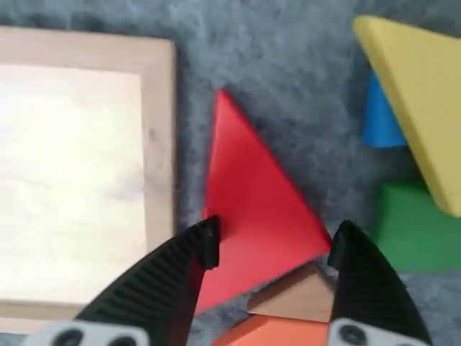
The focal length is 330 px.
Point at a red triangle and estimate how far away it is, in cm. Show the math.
Location: (248, 209)
Endpoints: (205, 201), (313, 211)
Span in the image = √((313 - 205)² + (211 - 201)²) = 108 px
Actual span ≈ 3.8 cm
Depth = focal length × actual span / span in the image = 330 × 3.8 / 108 = 11.6 cm
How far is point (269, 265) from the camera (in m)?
0.124
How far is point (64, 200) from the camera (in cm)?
12.5
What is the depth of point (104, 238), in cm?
13.1
